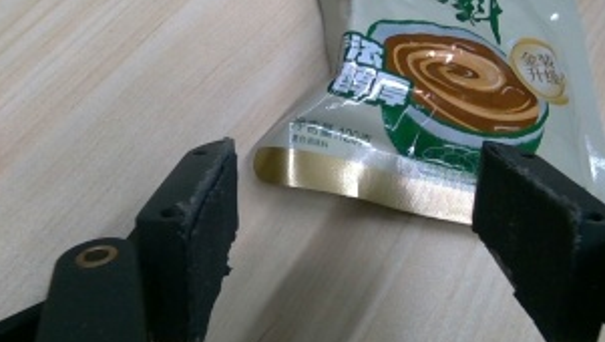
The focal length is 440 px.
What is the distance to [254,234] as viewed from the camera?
130 mm

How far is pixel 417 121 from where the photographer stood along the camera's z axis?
12.9 centimetres

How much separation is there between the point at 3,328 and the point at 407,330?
9.9 cm

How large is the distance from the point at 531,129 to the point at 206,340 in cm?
11.9

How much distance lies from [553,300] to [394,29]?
94 mm

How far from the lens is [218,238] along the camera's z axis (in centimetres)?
8.5

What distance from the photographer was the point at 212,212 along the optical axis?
0.262ft

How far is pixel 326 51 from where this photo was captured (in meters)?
0.155

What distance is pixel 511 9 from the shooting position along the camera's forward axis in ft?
0.540

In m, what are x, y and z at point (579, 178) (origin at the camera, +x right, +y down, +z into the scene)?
(0.095, 0.002, 0.145)

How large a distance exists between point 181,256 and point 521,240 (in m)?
0.061

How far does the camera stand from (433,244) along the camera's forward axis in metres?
0.136

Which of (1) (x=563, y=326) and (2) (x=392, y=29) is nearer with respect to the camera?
(1) (x=563, y=326)

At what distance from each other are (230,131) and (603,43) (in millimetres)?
161

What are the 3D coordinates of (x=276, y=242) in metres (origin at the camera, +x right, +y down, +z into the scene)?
(-0.008, 0.021, 0.130)

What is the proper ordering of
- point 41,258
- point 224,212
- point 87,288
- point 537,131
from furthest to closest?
point 537,131
point 41,258
point 224,212
point 87,288

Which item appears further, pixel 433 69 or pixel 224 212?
pixel 433 69

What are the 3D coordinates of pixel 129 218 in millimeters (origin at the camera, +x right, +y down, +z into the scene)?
(-49, 13, 127)

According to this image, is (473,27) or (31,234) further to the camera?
(473,27)

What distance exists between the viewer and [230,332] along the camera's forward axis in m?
0.121

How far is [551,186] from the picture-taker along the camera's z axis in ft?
0.248

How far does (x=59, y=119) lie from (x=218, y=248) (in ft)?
0.267

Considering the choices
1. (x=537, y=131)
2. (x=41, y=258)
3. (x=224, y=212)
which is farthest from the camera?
(x=537, y=131)
